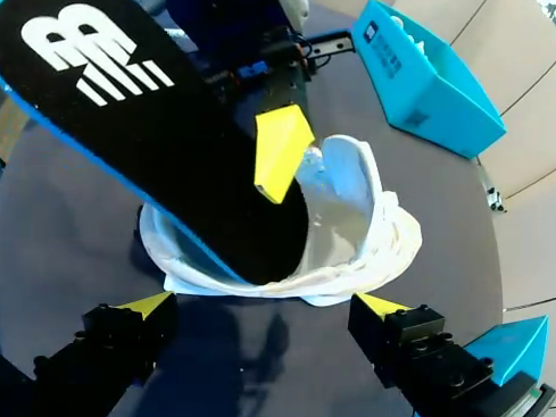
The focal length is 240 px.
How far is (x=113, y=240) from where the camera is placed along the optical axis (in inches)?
8.16

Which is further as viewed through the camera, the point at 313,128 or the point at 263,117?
the point at 313,128

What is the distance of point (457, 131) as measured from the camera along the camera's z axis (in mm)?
371

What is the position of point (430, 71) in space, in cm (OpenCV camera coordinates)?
(24.3, -21.4, 27.4)

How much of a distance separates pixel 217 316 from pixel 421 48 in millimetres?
624

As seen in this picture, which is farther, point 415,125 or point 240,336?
point 415,125

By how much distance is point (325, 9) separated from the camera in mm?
577

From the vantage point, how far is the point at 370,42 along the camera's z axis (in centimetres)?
42.9

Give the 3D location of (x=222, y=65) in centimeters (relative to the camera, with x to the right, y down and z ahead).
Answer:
(-3.5, -9.5, 13.5)

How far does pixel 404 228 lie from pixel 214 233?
0.669ft

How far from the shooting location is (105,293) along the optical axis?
7.30 inches

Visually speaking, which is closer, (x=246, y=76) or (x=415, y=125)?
(x=246, y=76)

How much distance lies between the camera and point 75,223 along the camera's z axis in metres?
0.198

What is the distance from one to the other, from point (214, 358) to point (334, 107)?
0.388m

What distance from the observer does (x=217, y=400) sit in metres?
0.177

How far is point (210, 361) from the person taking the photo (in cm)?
19.2

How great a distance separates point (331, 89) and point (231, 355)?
1.388ft

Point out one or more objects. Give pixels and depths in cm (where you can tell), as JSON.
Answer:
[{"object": "shoe", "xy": [356, 214]}, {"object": "insole", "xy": [158, 113], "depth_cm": 6.5}]
